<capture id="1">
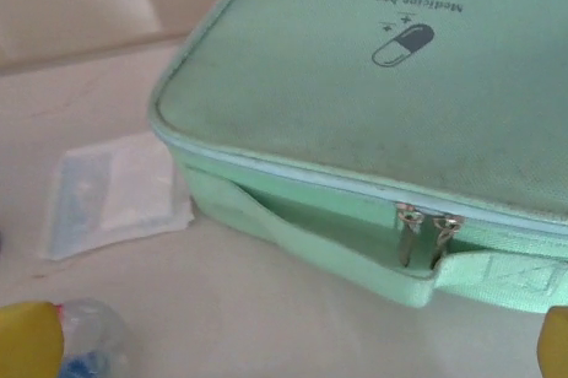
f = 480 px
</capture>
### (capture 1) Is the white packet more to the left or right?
left

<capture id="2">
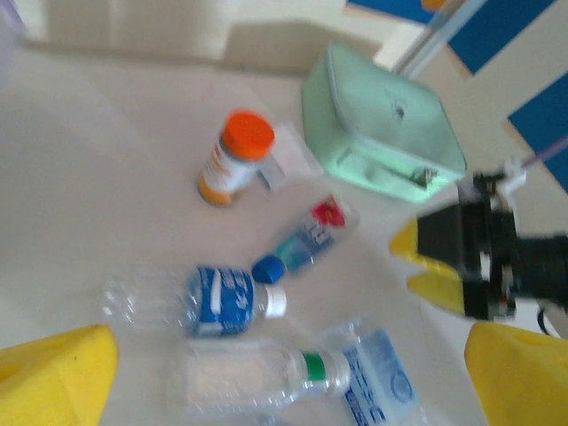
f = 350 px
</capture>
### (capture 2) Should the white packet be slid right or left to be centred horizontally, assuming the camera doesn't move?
left

